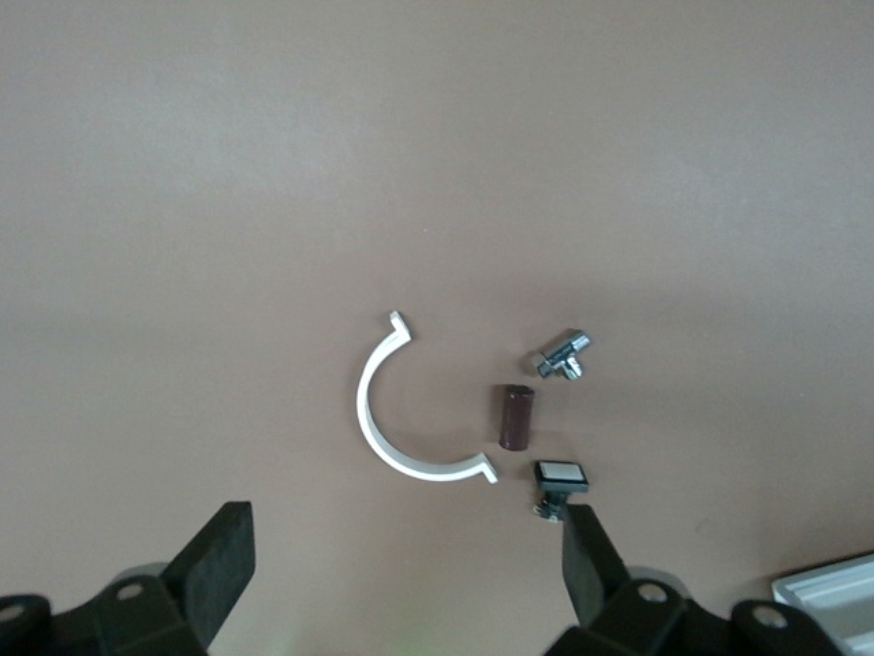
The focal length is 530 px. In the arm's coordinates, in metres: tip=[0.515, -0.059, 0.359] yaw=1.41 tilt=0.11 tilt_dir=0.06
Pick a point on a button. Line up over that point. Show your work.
Button: at (560, 473)
Spot straight below the gripper: (421, 324)
Error right in the picture ≈ 0.137 m
Error up in the picture ≈ -0.155 m
Picture right, in the arm's axes = (cos(yaw), sin(yaw)) = (cos(1.41), sin(1.41)) = (0.160, 0.987)
Picture up, in the arm's axes = (-sin(yaw), cos(yaw)) = (-0.987, 0.160)
Move = error right × picture right + error up × picture up = 0.137 × (0.160, 0.987) + (-0.155) × (-0.987, 0.160) = (0.175, 0.110) m
Target = tip + move = (0.515, -0.059) + (0.175, 0.110) = (0.690, 0.051) m
Distance to move = √(0.175² + 0.110²) = 0.207 m
Lined up already (within 0.02 m)? 0.207 ≥ 0.02, so no
